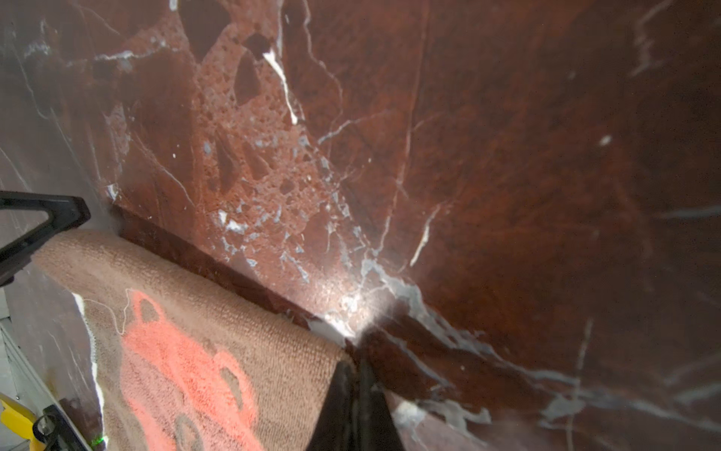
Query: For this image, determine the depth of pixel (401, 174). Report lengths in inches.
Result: About 3.1 in
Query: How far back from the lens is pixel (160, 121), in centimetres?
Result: About 13.0 cm
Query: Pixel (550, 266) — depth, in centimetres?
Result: About 6.6 cm
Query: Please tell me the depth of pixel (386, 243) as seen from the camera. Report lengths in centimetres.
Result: About 8.6 cm
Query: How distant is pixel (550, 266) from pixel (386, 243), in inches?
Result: About 1.8 in
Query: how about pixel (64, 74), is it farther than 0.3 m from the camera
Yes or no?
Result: No
